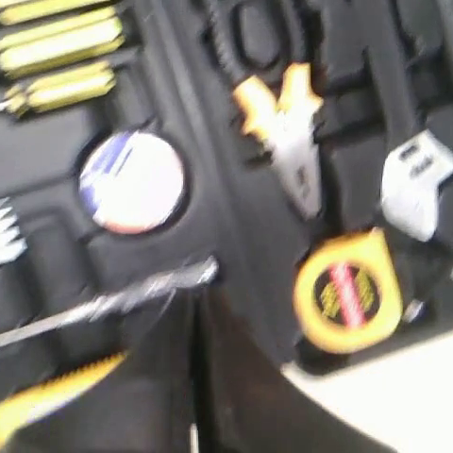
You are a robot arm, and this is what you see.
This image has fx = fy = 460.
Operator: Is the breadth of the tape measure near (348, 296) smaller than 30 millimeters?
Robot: No.
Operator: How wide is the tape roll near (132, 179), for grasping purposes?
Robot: 55 millimeters.
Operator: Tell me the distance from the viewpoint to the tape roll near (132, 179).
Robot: 247 millimeters.
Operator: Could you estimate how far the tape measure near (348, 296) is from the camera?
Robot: 263 millimeters.
